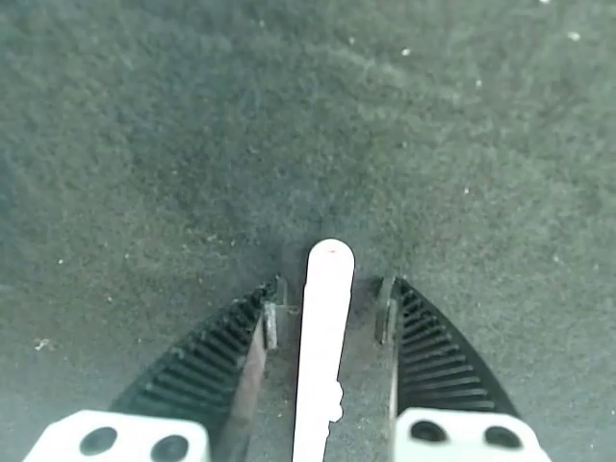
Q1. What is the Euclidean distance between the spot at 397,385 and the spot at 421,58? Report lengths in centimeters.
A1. roughly 7.0 cm

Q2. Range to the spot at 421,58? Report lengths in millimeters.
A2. roughly 94 mm

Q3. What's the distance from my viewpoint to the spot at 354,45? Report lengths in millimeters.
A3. roughly 94 mm

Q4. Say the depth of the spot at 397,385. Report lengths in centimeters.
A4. roughly 9.1 cm

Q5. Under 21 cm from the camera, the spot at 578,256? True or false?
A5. true

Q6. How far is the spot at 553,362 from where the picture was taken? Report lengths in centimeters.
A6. roughly 14.6 cm

